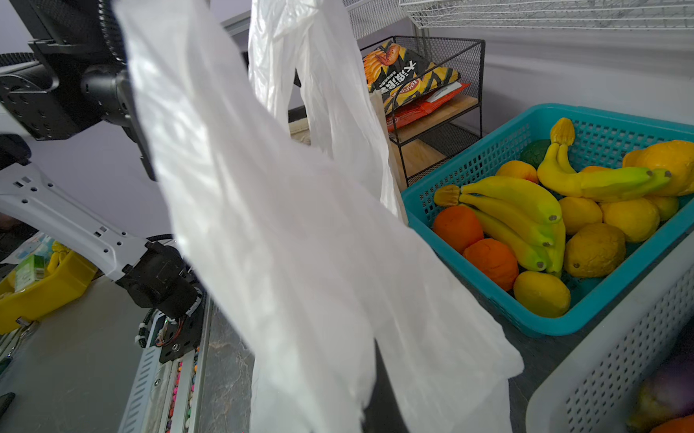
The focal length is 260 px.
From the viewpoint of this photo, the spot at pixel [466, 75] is four hundred thirty-four millimetres away.
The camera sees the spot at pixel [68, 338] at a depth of six hundred thirty-nine millimetres.
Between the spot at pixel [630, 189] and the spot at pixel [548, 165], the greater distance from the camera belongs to the spot at pixel [548, 165].
